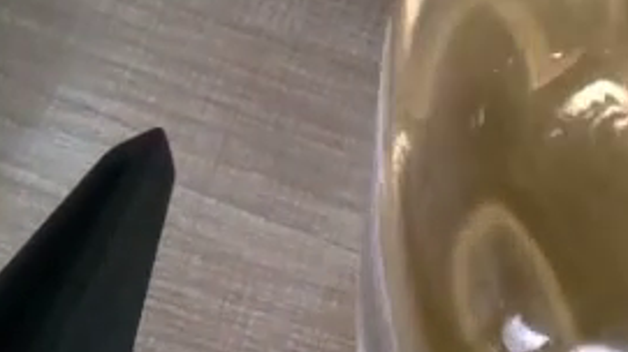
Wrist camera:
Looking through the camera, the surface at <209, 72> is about 20.6 cm away.
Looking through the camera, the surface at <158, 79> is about 20.5 cm away.
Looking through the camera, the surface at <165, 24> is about 21.0 cm away.
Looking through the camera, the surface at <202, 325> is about 18.8 cm away.
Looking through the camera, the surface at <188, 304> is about 19.0 cm away.
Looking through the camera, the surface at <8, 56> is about 20.8 cm away.
